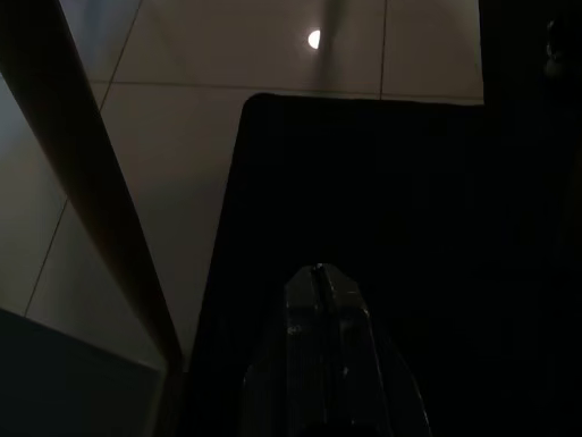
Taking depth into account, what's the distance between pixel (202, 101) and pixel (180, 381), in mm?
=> 520 mm
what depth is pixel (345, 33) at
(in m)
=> 0.956 m
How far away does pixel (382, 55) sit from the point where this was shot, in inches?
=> 36.3 in
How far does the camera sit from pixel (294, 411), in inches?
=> 2.7 in
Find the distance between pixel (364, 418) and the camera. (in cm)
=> 6.8 cm
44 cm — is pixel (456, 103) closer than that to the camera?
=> no
